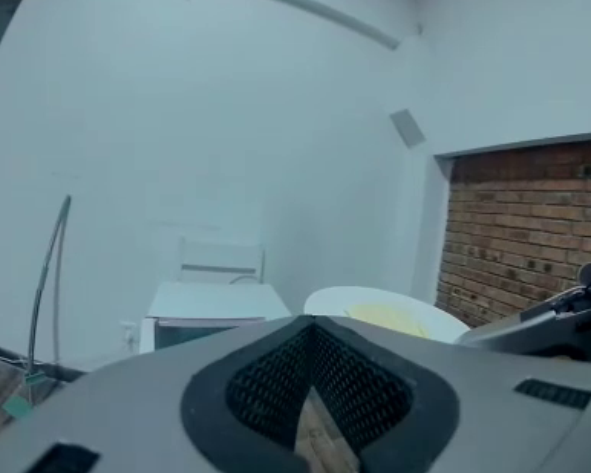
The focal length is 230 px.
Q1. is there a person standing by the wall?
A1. no, nobody's there

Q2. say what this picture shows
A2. a gripper's view of a pale-walled room with white furniture and a brick section on the right.

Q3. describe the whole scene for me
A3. it's a room with plain pale walls and a section of brown brick on the right. a white chair and a white boxy piece of furniture stand near the wall, next to a rounded white surface with something pale yellow on it. grey and black gripper parts fill the bottom of the view, and a thin dark pole with a green end is on the left.

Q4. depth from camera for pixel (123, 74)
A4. around 69.1 centimetres

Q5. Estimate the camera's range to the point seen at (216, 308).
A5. around 70.4 centimetres

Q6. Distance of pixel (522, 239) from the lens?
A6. around 76.1 centimetres

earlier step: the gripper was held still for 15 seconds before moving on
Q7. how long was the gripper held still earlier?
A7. 15 seconds

